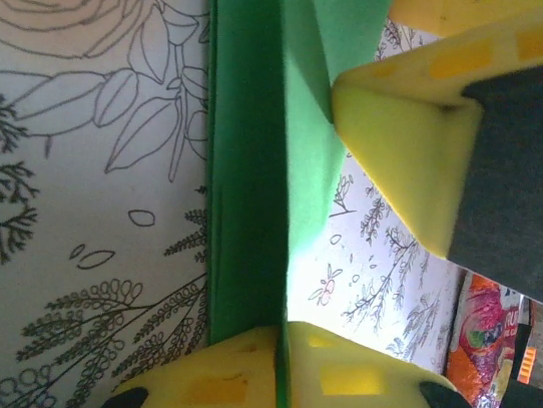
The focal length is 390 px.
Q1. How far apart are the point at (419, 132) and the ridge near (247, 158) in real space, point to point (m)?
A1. 0.036 metres

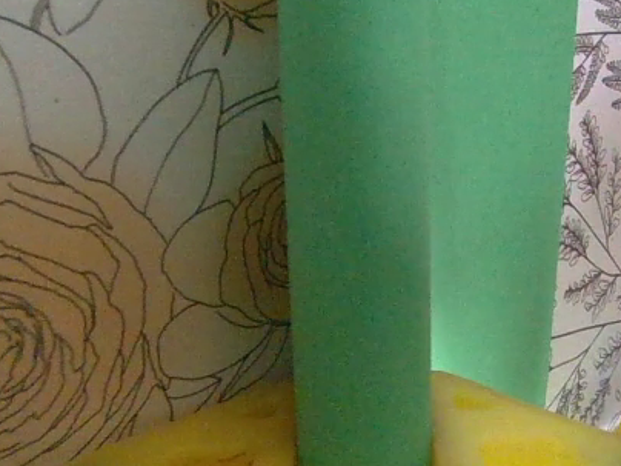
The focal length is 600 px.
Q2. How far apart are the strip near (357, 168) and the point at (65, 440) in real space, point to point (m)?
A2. 0.049 metres

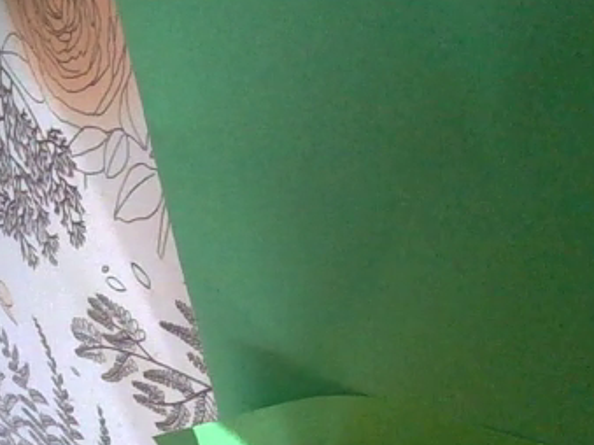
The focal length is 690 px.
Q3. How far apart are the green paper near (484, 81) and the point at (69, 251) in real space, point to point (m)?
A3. 0.096 metres

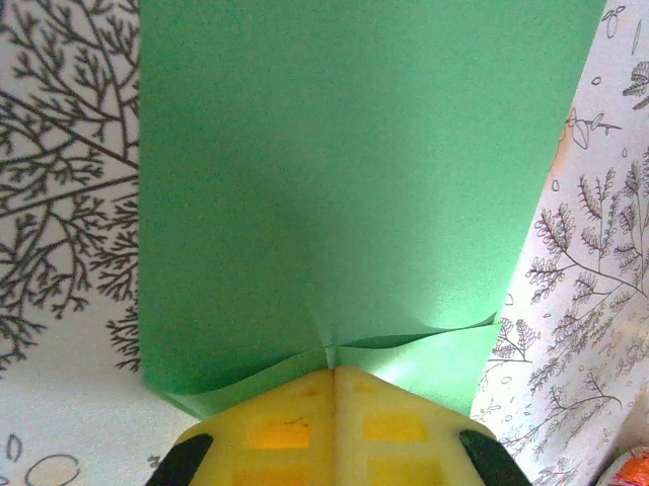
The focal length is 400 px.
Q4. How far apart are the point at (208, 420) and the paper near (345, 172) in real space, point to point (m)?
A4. 0.051 metres

